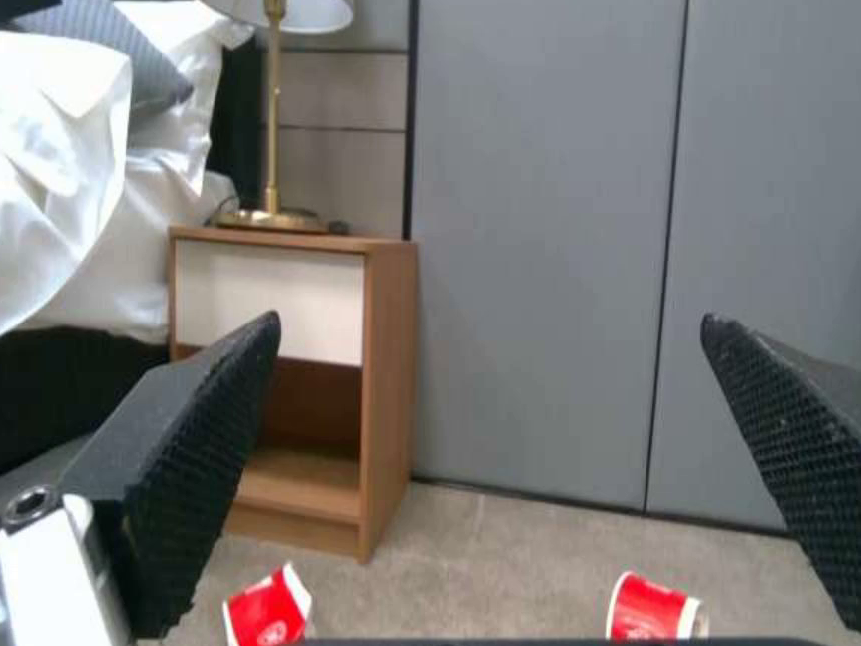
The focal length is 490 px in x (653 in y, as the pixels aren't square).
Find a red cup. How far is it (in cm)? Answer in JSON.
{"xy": [646, 609], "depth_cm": 68.5}
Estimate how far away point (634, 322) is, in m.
1.064
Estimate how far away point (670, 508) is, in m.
1.102
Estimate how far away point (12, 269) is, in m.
0.543
